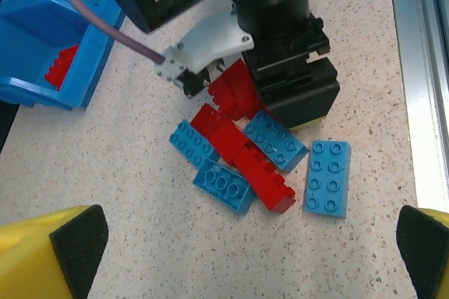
Slicing the image top to bottom at a point between the light blue brick at pixel [327, 178] and the red lego at pixel [57, 73], would the red lego at pixel [57, 73] be in the right or left half?
left
If a background remover erased everything farther away than the nearer of the red lego at pixel [57, 73] and the light blue brick at pixel [327, 178], would the red lego at pixel [57, 73] be erased?
yes
Treated as a south-up map, would the red lego at pixel [57, 73] lie to the south of the light blue brick at pixel [327, 178]?
yes
A gripper starting at the camera moves straight at a fixed speed. Which of the light blue brick at pixel [327, 178] or the red lego at pixel [57, 73] takes less time to reach?
the light blue brick
If the red lego at pixel [57, 73] is struck on the side facing toward the light blue brick at pixel [327, 178], which way does it get knocked from the camera's view, right or left?
left
